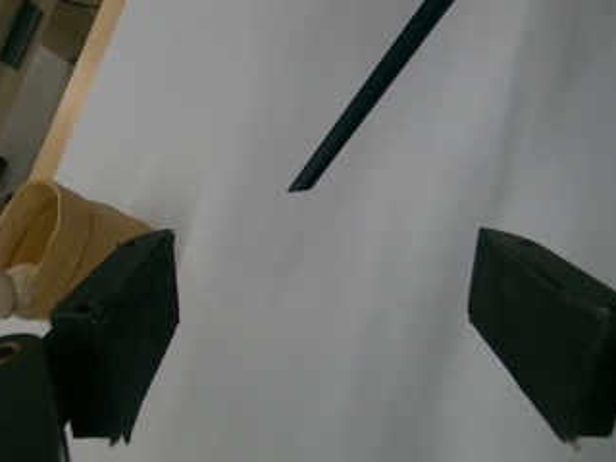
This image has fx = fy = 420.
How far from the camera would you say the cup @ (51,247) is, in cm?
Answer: 20.2 cm
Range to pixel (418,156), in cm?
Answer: 20.7 cm
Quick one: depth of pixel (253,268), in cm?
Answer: 23.3 cm
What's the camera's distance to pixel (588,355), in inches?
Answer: 2.7 in
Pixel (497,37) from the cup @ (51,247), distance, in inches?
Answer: 9.6 in
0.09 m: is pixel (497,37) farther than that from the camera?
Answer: yes
